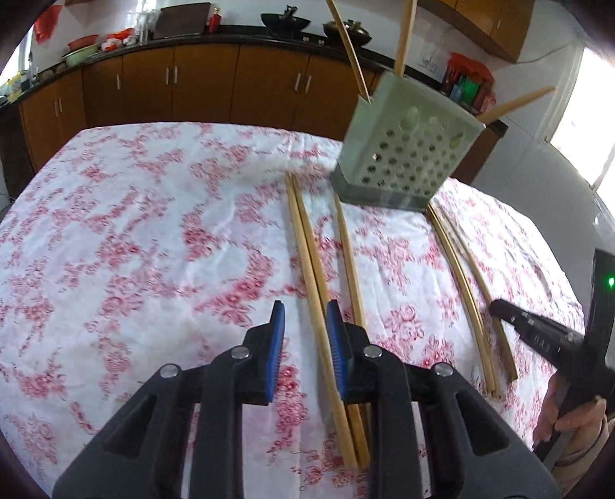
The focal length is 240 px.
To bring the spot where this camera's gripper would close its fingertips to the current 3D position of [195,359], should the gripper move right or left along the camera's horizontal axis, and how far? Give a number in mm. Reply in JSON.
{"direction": "left", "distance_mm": 65}

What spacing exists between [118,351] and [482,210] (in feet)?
1.849

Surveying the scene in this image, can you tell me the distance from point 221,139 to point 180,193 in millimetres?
122

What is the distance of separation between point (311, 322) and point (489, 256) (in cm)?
28.9

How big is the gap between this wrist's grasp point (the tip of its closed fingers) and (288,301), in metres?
0.031

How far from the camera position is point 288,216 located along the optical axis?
211 millimetres

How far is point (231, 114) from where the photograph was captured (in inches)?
46.15

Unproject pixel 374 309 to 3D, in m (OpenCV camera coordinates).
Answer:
(0.052, 0.045, 0.171)

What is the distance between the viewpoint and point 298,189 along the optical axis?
236mm

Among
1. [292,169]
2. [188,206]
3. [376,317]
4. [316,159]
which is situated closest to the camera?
[376,317]

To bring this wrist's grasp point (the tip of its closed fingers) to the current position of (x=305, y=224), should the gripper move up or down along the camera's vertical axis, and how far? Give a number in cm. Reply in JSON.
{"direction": "up", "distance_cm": 5.7}

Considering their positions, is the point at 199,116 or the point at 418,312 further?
the point at 199,116

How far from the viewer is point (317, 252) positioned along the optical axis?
189 mm

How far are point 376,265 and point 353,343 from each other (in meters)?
0.130

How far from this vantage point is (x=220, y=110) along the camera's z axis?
114.2 cm

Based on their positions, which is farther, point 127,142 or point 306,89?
point 306,89

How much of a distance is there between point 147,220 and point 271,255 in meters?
0.115

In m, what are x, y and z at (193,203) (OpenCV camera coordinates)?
(-0.102, -0.042, 0.194)

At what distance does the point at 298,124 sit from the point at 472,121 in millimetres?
1286

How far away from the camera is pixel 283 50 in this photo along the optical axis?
2.955 feet

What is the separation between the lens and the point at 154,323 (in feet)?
0.402

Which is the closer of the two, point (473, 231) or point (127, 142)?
point (127, 142)

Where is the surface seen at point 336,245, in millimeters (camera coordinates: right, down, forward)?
(26, -5, 204)

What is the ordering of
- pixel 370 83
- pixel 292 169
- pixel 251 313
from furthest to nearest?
1. pixel 370 83
2. pixel 292 169
3. pixel 251 313

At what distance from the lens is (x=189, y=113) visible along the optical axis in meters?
1.118

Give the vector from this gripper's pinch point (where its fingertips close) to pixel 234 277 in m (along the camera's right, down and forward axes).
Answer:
(-0.050, -0.016, 0.030)

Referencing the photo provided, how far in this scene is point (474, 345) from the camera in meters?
0.168
